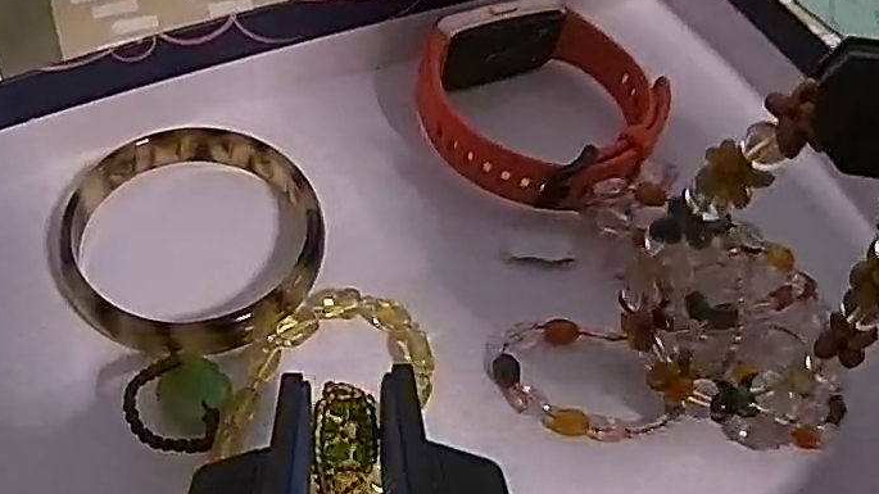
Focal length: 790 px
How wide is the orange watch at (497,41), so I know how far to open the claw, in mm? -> About 65 mm
